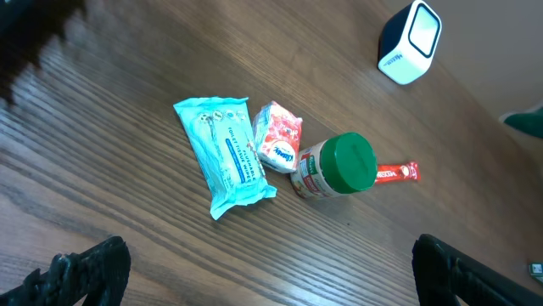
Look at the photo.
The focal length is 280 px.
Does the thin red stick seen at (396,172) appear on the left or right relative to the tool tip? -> right
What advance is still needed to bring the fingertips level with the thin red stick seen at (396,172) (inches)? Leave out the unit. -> 12.9
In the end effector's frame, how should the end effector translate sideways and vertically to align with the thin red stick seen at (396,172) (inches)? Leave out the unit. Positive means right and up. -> 8.2, -6.2
